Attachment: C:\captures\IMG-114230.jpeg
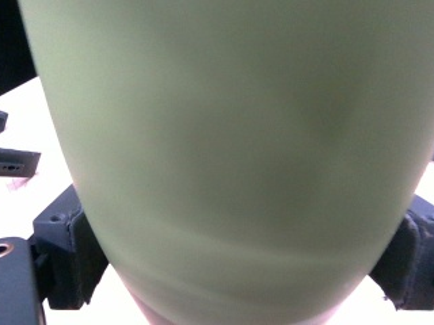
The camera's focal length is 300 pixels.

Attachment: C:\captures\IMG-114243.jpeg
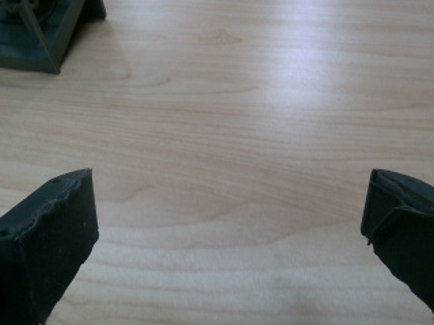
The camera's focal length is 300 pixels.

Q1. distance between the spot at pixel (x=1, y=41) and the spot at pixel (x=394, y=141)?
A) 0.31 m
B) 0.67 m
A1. A

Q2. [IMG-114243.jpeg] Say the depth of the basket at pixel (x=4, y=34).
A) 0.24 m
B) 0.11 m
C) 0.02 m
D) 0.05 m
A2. A

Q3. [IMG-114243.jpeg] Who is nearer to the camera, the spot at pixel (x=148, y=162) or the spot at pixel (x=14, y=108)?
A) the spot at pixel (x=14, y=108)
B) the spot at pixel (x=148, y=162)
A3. B

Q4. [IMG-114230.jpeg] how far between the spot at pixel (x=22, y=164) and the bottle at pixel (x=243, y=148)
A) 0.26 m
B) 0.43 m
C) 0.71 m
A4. A

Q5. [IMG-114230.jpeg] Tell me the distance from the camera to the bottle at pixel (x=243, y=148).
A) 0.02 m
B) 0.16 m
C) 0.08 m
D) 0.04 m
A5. D

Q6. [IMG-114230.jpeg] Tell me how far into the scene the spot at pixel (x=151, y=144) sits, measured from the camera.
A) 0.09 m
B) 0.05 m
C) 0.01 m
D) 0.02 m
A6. B

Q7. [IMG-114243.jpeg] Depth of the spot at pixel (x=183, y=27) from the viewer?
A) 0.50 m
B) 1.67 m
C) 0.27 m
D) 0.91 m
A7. C

